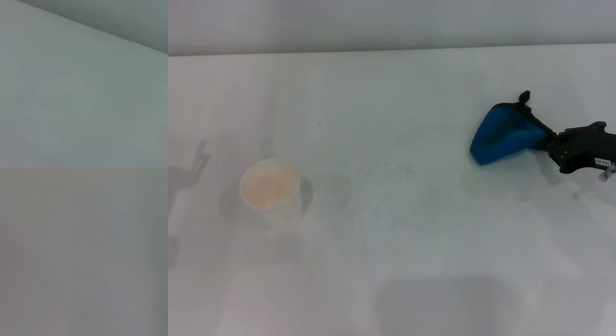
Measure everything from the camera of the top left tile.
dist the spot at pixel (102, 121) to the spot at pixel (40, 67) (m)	0.094
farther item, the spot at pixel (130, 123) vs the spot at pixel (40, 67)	spot at pixel (40, 67)
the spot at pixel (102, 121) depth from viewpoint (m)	0.350
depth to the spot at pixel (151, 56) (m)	0.438
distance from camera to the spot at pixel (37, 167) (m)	0.307
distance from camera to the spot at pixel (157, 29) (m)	0.464
